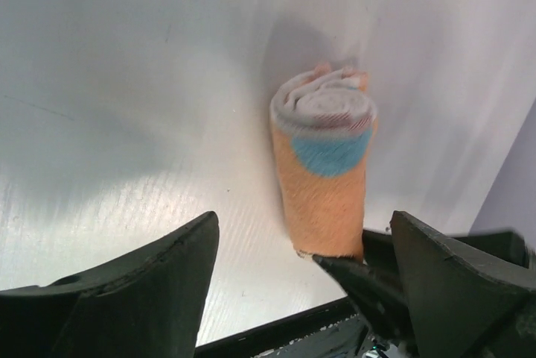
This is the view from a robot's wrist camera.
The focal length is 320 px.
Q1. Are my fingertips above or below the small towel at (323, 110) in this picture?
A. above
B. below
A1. B.

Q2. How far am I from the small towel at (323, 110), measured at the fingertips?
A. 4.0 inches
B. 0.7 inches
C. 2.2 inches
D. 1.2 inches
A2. C.

